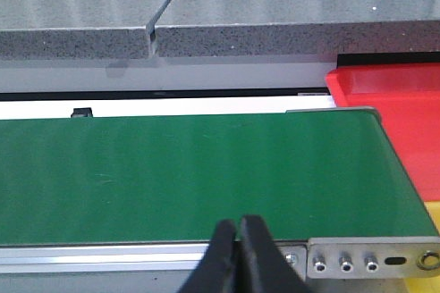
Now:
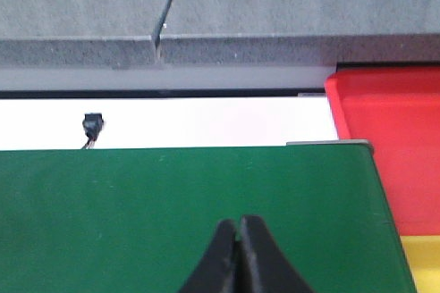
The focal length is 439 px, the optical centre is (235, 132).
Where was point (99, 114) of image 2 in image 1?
[89, 108]
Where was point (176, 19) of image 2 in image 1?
[172, 14]
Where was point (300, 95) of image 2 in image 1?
[299, 94]
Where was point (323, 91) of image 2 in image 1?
[324, 90]
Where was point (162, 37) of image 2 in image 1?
[157, 27]
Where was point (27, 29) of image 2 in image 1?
[20, 23]
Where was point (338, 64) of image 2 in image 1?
[338, 59]
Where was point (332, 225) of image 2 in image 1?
[339, 179]
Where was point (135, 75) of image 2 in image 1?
[129, 72]
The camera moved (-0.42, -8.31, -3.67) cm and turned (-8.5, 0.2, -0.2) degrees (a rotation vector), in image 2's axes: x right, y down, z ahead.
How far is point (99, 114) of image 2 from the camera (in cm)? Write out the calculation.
Match in image 1: (89, 108)
Lens distortion: small
Without the rotation = (89, 108) rotated by (8.5, -0.2, 0.2) degrees = (85, 41)
Parallax in y = 41 - 114 = -73 px
Pixels from centre = 41 - 132 = -91 px
Depth = (focal length * move down - pixels from centre * move ahead) / parallax = (439 * (-8.31) - (-91) * (-3.67)) / (-73) = (-3648.09 - 333.97) / (-73) = -3982.06 / (-73) = 54.5 cm
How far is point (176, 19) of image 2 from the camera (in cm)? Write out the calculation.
Match in image 1: (172, 14)
Lens distortion: small
Without the rotation = (172, 14) rotated by (8.5, -0.2, 0.2) degrees = (168, -60)
Parallax in y = -60 - 19 = -79 px
Pixels from centre = -60 - 132 = -192 px
Depth = (focal length * move down - pixels from centre * move ahead) / parallax = (439 * (-8.31) - (-192) * (-3.67)) / (-79) = (-3648.09 - 704.64) / (-79) = -4352.73 / (-79) = 55.1 cm
